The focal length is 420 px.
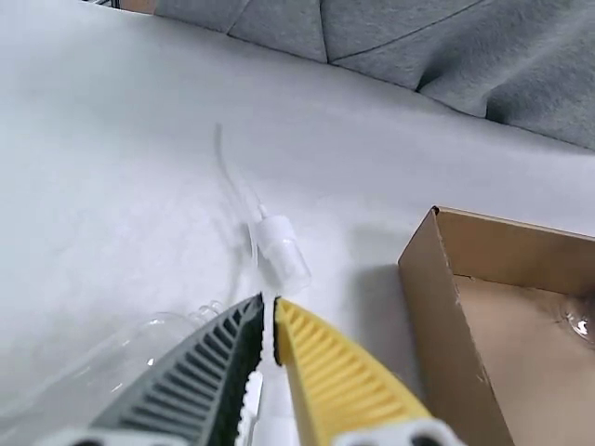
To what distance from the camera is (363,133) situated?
38.4 cm

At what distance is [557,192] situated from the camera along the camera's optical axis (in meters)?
0.38

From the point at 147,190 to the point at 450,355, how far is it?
20.6cm

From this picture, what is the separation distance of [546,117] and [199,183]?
1.163 feet

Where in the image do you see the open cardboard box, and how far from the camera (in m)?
[446, 280], 0.217 m

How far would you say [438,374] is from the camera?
0.697ft

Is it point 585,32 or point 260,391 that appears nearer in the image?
point 260,391

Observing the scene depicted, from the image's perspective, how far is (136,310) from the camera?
0.21m

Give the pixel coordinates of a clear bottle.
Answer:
[122,357]

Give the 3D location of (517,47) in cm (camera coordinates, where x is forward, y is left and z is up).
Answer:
(35.6, -18.5, 15.0)

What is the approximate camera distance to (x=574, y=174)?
40.8 centimetres

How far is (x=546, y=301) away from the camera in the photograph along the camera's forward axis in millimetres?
283

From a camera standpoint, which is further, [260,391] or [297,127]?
[297,127]

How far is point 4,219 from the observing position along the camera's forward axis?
0.776 ft

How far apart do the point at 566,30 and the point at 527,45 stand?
3.0 cm

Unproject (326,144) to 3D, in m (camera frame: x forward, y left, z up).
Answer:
(0.359, -0.024, 0.069)

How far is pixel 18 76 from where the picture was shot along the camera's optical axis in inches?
13.14

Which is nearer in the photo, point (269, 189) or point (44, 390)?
point (44, 390)

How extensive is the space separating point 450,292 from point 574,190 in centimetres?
25.7
